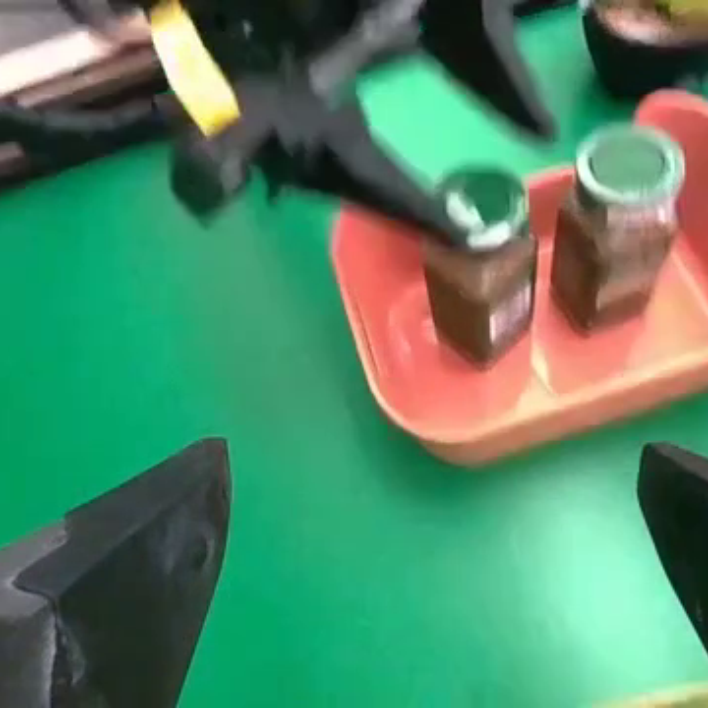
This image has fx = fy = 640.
The jar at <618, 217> lands on which side, left or right, if the image is flipped side-to-side? left
Turn this picture upside down. Is the jar then on the left or right of the green cap at <482, 189>? left
